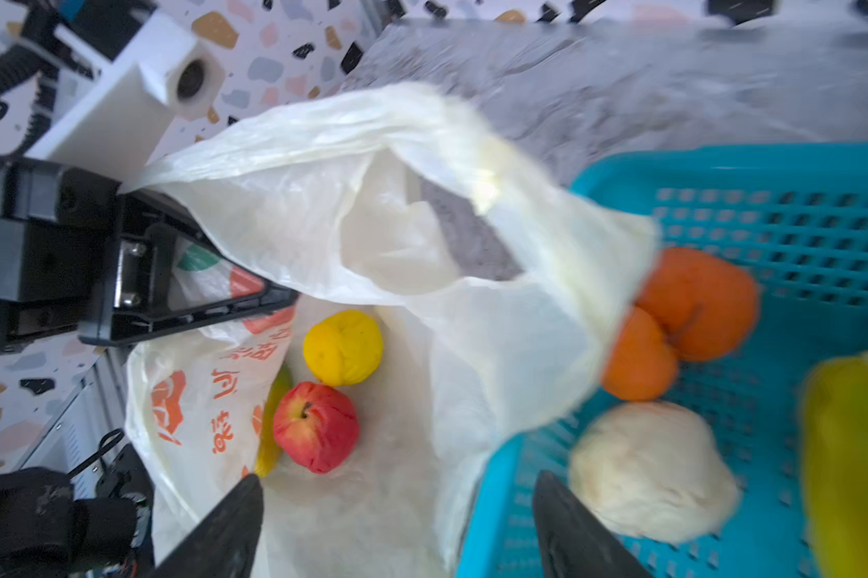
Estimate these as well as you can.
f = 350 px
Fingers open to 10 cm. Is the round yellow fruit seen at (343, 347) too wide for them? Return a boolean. False
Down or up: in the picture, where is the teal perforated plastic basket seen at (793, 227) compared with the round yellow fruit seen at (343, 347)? up
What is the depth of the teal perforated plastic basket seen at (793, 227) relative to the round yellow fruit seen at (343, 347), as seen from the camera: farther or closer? closer
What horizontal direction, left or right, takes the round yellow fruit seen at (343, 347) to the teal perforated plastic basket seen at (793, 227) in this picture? right
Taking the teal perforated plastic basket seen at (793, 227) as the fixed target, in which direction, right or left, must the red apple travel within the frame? right
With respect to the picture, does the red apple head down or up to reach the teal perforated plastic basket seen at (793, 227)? up
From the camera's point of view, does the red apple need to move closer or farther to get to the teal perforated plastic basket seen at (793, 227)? closer
